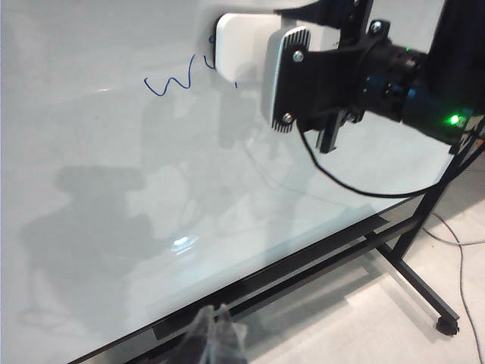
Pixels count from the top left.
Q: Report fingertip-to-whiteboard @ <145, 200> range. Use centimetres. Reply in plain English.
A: That's about 35 cm.
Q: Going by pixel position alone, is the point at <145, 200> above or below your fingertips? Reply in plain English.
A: In the image, the point at <145, 200> is above the fingertips.
